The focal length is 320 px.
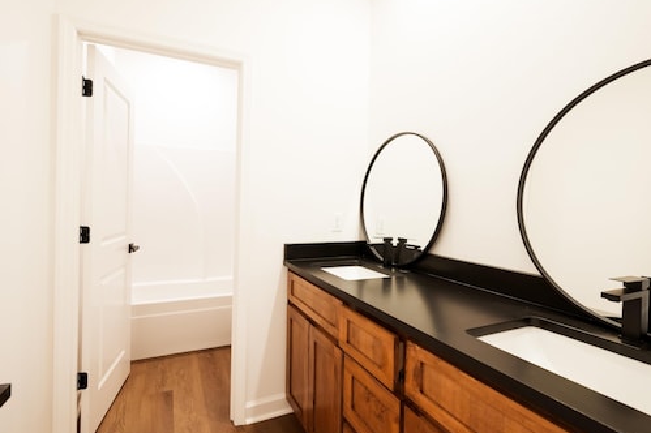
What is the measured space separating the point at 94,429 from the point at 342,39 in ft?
8.82

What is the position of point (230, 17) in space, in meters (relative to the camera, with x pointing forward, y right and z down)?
(1.73, -0.54, -1.12)

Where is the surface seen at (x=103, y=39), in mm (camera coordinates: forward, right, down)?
(1488, -1089, -867)

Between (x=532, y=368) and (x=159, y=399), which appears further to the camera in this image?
(x=159, y=399)

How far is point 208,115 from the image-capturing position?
10.5 feet

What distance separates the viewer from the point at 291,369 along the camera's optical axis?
1.87m

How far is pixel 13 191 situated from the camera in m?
1.13

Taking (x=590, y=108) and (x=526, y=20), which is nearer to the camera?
(x=590, y=108)

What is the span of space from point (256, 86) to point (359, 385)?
63.0 inches

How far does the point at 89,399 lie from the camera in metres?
1.60

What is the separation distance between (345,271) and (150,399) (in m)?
1.48

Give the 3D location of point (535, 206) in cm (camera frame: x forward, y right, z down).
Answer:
(123, 79, -4)

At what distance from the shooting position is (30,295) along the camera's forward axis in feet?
4.15

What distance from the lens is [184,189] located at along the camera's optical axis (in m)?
3.08

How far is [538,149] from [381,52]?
1233 millimetres

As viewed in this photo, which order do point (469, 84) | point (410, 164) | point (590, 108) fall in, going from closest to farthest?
point (590, 108) < point (469, 84) < point (410, 164)

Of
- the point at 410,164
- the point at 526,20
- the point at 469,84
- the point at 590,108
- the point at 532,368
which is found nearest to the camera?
the point at 532,368

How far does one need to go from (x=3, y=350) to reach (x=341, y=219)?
1.66m

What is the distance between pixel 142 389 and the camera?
209cm

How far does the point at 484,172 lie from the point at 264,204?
115 cm

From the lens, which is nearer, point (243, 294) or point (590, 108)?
point (590, 108)

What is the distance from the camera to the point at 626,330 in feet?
3.02

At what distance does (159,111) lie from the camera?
2.97m
